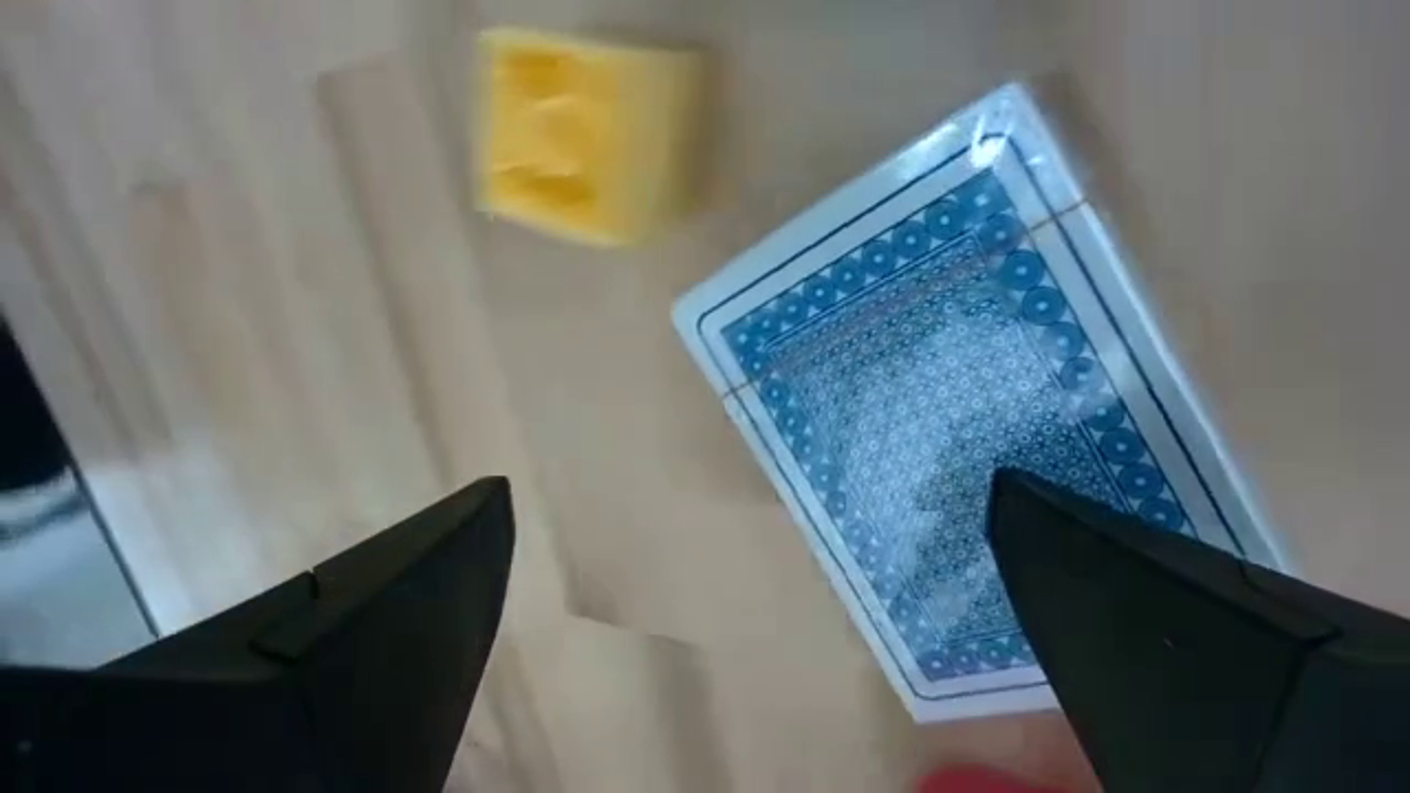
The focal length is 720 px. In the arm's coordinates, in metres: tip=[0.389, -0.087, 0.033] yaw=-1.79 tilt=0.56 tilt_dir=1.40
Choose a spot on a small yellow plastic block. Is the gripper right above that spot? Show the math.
Small yellow plastic block: at (584, 133)
Spot straight below the gripper: (842, 441)
Gap right in the image ≈ -0.047 m
Gap up in the image ≈ 0.053 m
Image right, in the arm's axes = (cos(yaw), sin(yaw)) = (cos(-1.79), sin(-1.79)) = (-0.217, -0.976)
Image up, in the arm's axes = (-sin(yaw), cos(yaw)) = (0.976, -0.217)
Move = gap right * image right + gap up * image up = -0.047 * (-0.217, -0.976) + 0.053 * (0.976, -0.217) = (0.062, 0.034) m
New position = tip + move = (0.389, -0.087) + (0.062, 0.034) = (0.451, -0.053) m
Length of the move = sqrt(0.062^2 + 0.034^2) = 0.071 m
Lined up (within 0.02 m)? 0.071 >= 0.02, so no
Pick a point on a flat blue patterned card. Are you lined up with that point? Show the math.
Flat blue patterned card: at (970, 397)
Spot straight below the gripper: (842, 441)
Gap right in the image ≈ 0.021 m
Gap up in the image ≈ 0.013 m
Image right, in the arm's axes = (cos(yaw), sin(yaw)) = (cos(-1.79), sin(-1.79)) = (-0.217, -0.976)
Image up, in the arm's axes = (-sin(yaw), cos(yaw)) = (0.976, -0.217)
Move = gap right * image right + gap up * image up = 0.021 * (-0.217, -0.976) + 0.013 * (0.976, -0.217) = (0.008, -0.023) m
New position = tip + move = (0.389, -0.087) + (0.008, -0.023) = (0.397, -0.110) m
Length of the move = sqrt(0.008^2 + (-0.023)^2) = 0.024 m
Lined up (within 0.02 m)? 0.024 >= 0.02, so no
